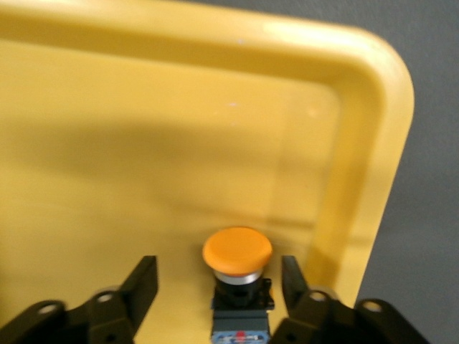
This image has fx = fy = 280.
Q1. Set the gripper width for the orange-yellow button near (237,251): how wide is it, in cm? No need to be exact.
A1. 4 cm

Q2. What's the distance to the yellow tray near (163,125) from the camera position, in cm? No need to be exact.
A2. Its depth is about 16 cm.

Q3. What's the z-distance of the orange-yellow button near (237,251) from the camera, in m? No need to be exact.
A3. Roughly 0.15 m.

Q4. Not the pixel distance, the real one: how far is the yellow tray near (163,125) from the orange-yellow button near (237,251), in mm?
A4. That's roughly 83 mm.

